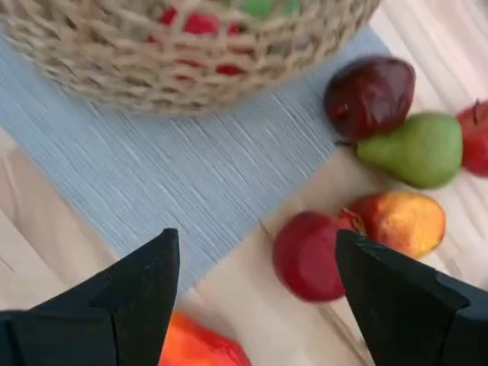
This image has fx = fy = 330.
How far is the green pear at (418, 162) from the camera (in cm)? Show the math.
True size ≈ 6.7 cm
Edge pixels: (400, 125), (431, 188)
Apparent size = √((431 - 400)² + (188 - 125)²) = 70 px
Distance from the camera = focal length × true size / apparent size = 330 × 6.7 / 70 = 31.6 cm
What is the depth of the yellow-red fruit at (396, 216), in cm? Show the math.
True size ≈ 8.3 cm
Edge pixels: (358, 199), (443, 237)
Apparent size = √((443 - 358)² + (237 - 199)²) = 93 px
Distance from the camera = focal length × true size / apparent size = 330 × 8.3 / 93 = 29.5 cm
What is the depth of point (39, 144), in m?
0.302
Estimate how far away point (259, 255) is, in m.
0.334
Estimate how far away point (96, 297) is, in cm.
6.2
